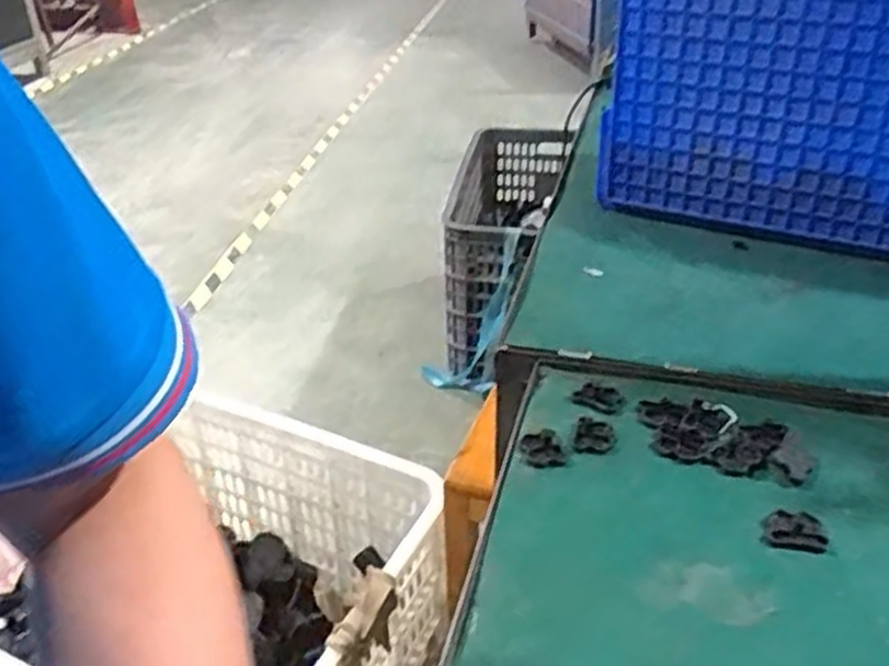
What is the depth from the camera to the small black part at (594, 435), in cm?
53.2
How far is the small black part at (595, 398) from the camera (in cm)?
57.1
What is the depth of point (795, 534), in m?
0.462
